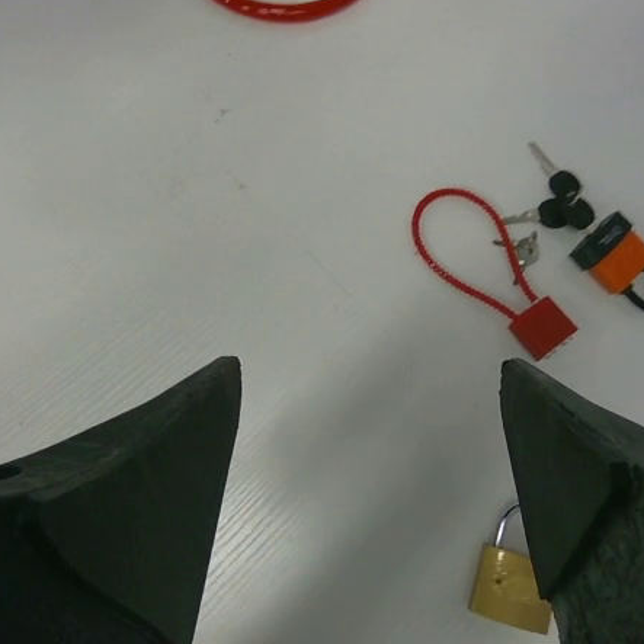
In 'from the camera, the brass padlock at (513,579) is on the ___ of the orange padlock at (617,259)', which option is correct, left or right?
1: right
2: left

2

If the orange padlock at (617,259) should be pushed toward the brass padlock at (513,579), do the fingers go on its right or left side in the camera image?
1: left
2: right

2

